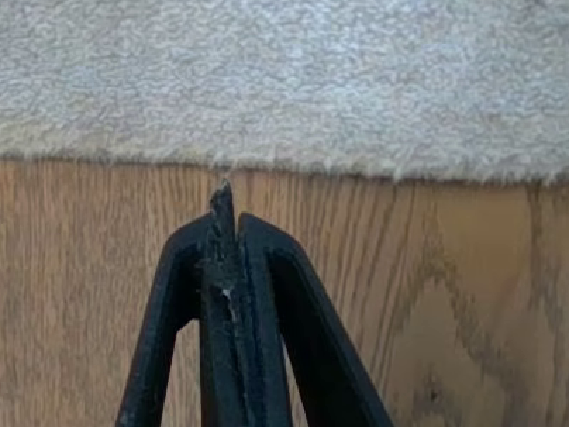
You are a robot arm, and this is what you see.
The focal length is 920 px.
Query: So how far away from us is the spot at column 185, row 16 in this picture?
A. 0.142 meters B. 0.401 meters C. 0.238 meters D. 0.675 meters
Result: B.
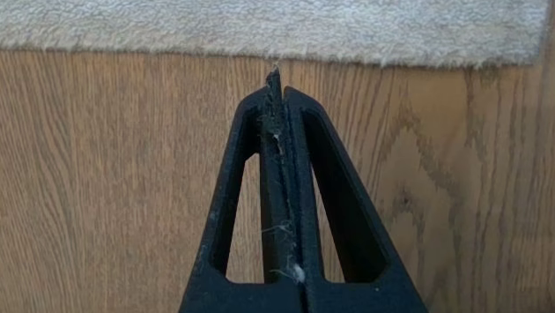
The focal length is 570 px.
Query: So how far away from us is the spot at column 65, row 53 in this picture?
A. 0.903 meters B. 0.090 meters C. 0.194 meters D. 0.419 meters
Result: D.
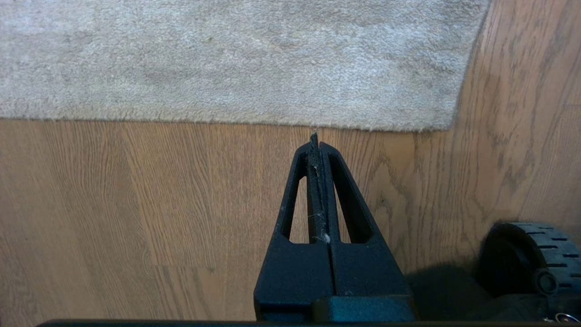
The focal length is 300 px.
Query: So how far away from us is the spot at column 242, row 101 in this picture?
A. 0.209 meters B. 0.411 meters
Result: B.
